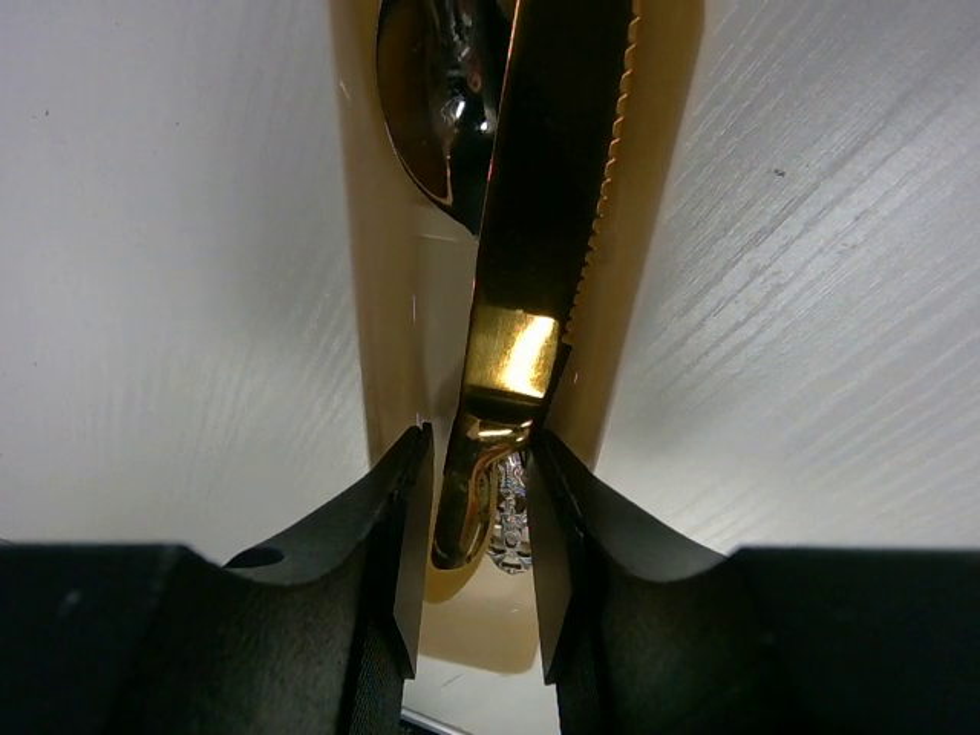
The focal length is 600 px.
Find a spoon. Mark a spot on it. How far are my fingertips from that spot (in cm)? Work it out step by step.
Where the fingertips would meet: at (477, 444), depth ≈ 14.9 cm
Spoon: at (440, 52), depth ≈ 9.6 cm
Ahead = object depth − fingertip depth = 9.6 − 14.9 = -5.3 cm
Right of the fingertips ≈ -0.5 cm
Down from the fingertips ≈ -6.9 cm
Distance = √(ahead² + right² + down²) = √((-5.3)² + (-0.5)² + (-6.9)²) = 8.7 cm
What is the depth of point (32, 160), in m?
0.13
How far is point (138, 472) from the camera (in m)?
0.20
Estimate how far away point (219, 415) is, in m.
0.17
